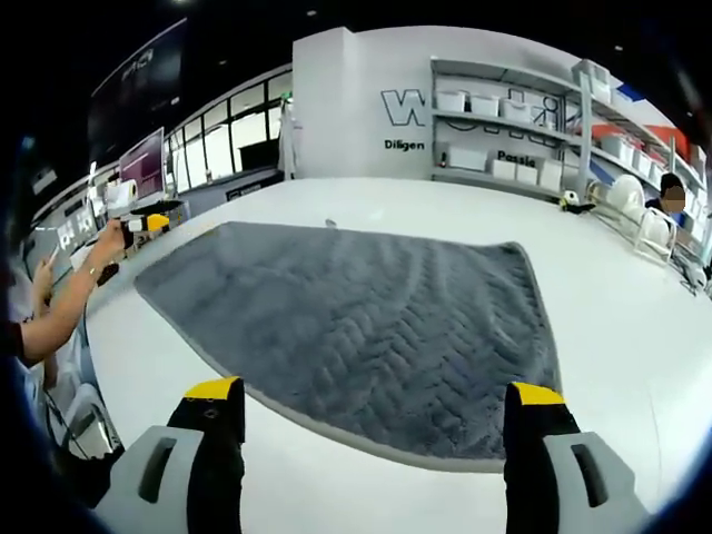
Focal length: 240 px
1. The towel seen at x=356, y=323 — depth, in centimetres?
From where the picture was taken, the towel seen at x=356, y=323 is about 22.5 centimetres away.
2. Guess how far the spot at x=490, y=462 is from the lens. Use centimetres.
The range from the camera to the spot at x=490, y=462 is 10.1 centimetres.
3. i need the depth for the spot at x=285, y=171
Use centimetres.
The z-distance from the camera to the spot at x=285, y=171 is 243.0 centimetres.
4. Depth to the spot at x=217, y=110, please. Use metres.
Looking through the camera, the spot at x=217, y=110 is about 3.041 metres away.
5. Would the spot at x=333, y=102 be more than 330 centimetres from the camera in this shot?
No
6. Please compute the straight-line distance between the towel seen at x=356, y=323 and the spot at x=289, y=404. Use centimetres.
The actual distance between the towel seen at x=356, y=323 and the spot at x=289, y=404 is close to 10.2 centimetres.
